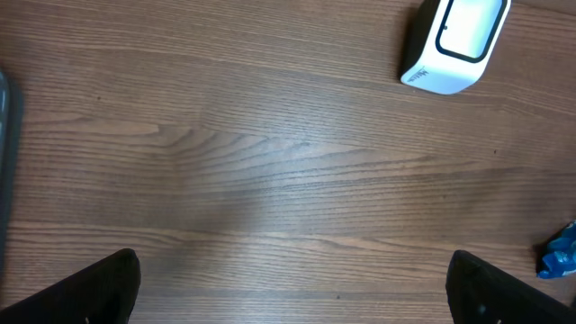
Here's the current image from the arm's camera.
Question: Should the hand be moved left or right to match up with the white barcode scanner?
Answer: right

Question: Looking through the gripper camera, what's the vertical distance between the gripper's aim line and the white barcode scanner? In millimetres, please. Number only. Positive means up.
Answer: +66

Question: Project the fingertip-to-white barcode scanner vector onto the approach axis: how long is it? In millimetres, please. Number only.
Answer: 309

